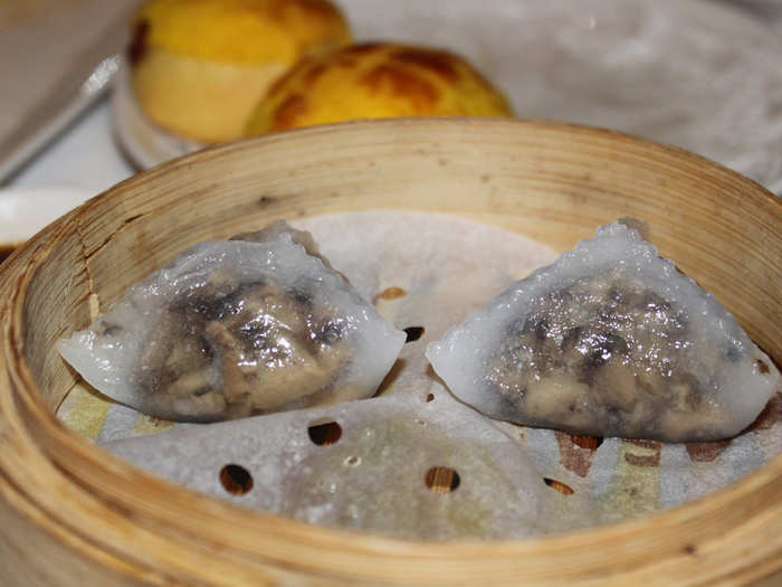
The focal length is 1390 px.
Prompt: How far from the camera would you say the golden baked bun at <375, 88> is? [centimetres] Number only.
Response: 39.9

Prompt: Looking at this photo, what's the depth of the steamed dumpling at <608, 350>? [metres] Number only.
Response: 0.275

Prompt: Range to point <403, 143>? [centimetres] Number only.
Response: 31.6

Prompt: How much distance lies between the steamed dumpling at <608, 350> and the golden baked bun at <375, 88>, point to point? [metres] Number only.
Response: 0.150

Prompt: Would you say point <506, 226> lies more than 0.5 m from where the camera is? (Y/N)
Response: N.

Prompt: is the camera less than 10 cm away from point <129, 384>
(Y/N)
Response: N.

